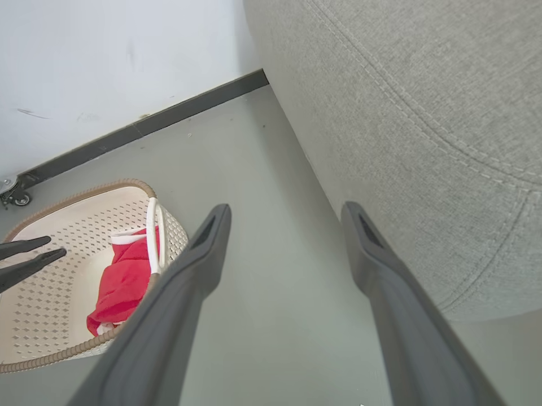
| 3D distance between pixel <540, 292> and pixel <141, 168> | 68.8 cm. |
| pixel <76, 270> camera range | 52.9 cm. |
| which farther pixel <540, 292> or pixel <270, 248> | Pixel <270, 248>. |
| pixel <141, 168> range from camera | 64.9 cm. |
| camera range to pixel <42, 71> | 50.3 cm. |
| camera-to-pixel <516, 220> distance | 13.8 cm. |
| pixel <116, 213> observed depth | 47.8 cm. |
